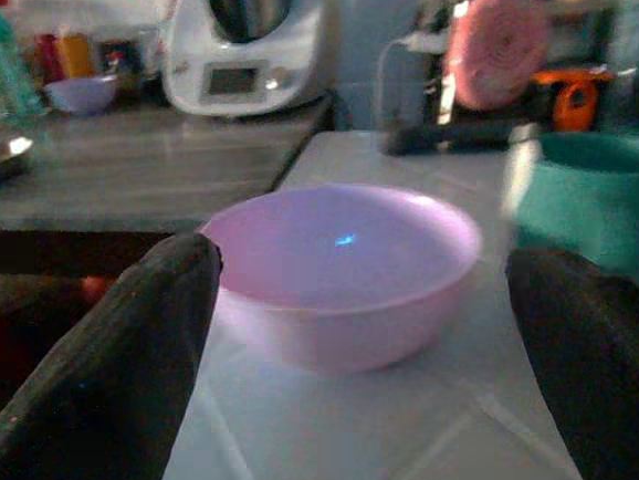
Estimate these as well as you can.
- Can you tell how far the spot at x=213, y=177 is from the camera (millimetres)? Roughly is fine.
- Approximately 518 millimeters.
- Find the real distance, not the image one, between the spot at x=104, y=81 and the spot at x=321, y=247. Give it in millimetres. Roughly is fine.
- Approximately 900 millimeters.
- What depth would a depth sensor at the camera report for the spot at x=32, y=93 (millimetres)? Roughly is fine.
- Approximately 877 millimeters.
